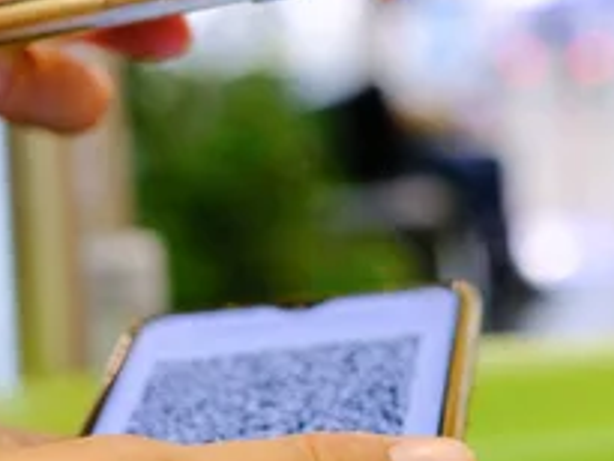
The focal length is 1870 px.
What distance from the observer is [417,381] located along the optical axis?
0.94 meters

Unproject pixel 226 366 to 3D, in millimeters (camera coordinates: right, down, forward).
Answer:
(-43, 73, 1027)

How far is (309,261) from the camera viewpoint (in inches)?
180

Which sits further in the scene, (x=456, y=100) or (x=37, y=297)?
(x=456, y=100)

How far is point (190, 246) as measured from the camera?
448 cm

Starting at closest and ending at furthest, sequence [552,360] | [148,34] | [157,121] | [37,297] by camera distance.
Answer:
[148,34]
[552,360]
[37,297]
[157,121]

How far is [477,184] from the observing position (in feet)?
24.0

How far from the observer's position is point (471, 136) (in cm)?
832

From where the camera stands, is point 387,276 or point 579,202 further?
point 579,202

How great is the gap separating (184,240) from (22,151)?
1.74 m

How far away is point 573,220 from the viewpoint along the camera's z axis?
39.2 feet

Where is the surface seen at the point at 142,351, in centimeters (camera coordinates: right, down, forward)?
(-9, 7, 107)

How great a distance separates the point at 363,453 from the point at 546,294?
23.6ft

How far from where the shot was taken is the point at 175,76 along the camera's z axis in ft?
15.0

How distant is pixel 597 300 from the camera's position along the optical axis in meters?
7.78

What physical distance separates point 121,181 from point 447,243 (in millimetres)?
3386

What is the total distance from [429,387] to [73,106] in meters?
0.37

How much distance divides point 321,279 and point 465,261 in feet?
8.56

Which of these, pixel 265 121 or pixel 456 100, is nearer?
pixel 265 121

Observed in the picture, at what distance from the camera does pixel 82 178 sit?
297cm

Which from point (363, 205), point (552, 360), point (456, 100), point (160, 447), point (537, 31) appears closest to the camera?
point (160, 447)

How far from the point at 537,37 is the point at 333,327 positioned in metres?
18.0

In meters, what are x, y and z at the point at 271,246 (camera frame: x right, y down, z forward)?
(-0.08, 0.04, 4.49)
